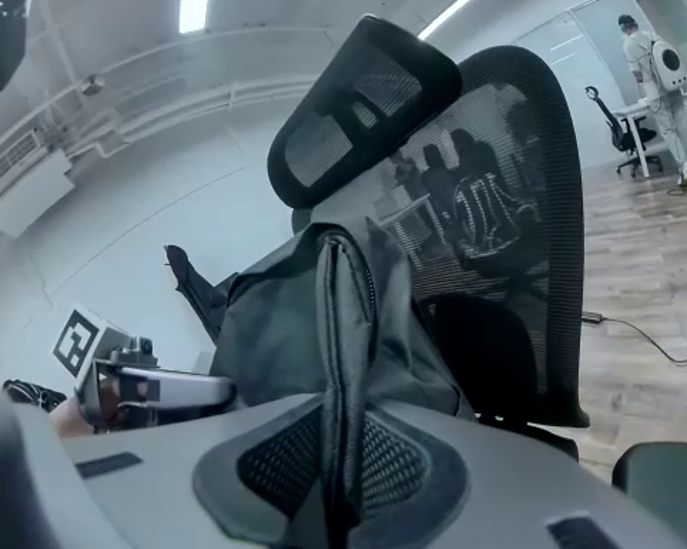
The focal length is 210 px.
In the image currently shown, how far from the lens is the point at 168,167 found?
5.937ft

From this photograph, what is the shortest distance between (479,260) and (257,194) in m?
2.423

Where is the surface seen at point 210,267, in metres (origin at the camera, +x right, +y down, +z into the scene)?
(-1.295, -0.084, 1.921)

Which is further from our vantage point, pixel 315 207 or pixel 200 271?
pixel 200 271

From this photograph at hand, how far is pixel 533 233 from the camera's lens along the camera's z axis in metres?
0.192

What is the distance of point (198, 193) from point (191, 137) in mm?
726

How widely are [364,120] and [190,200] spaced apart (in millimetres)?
2321

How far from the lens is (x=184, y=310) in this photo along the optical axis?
174.9 cm

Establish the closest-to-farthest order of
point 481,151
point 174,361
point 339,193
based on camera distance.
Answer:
point 481,151 < point 339,193 < point 174,361

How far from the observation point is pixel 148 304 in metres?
1.605

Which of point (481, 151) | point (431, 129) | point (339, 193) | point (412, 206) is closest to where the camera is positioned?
point (481, 151)

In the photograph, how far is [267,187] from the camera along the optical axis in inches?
89.88

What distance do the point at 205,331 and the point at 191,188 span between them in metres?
1.452

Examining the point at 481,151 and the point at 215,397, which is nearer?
the point at 215,397

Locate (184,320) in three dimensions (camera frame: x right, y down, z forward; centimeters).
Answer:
(-148.7, 40.4, 173.1)

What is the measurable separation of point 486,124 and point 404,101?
105 mm

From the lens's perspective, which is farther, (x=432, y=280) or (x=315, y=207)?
(x=315, y=207)

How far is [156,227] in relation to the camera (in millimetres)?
1719

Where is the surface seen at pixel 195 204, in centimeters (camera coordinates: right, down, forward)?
(-149.1, -72.9, 192.3)

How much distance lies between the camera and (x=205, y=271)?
1894mm

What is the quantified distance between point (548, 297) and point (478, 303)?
90 mm

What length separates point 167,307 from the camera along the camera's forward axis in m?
1.681

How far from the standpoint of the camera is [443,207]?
265mm
